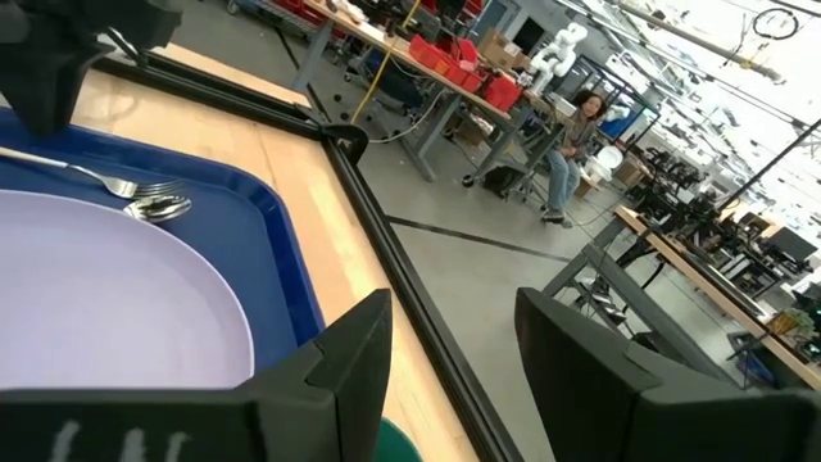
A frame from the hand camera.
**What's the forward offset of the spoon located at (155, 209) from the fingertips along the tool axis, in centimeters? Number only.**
26.2

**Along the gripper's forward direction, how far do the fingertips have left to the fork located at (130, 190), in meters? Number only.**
0.273

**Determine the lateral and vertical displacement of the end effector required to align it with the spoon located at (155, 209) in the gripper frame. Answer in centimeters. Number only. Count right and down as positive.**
(-24.6, 5.6)

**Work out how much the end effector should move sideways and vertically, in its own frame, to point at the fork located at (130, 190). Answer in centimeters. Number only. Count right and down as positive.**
(-27.3, 4.1)

